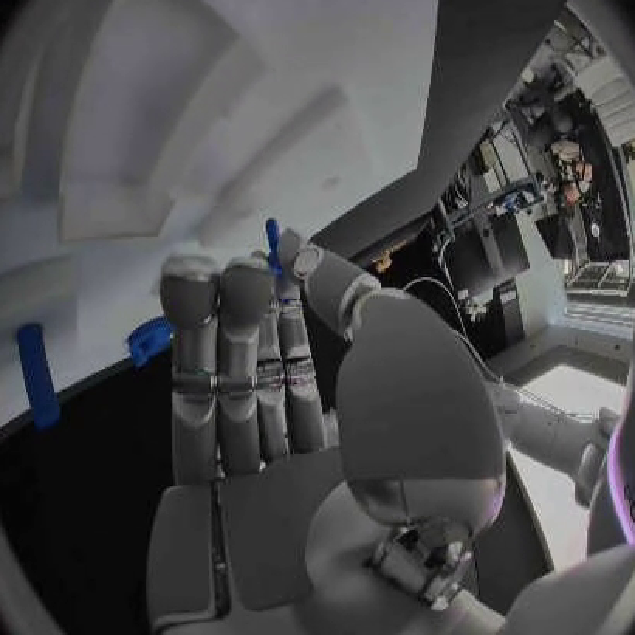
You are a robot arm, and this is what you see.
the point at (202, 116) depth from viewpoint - 5 centimeters
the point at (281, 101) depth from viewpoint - 7 centimeters
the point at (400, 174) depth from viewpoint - 20 centimeters
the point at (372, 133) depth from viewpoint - 11 centimeters
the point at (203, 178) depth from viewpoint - 8 centimeters
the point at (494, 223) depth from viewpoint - 92 centimeters
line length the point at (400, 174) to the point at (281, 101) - 17 centimeters
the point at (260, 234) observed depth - 17 centimeters
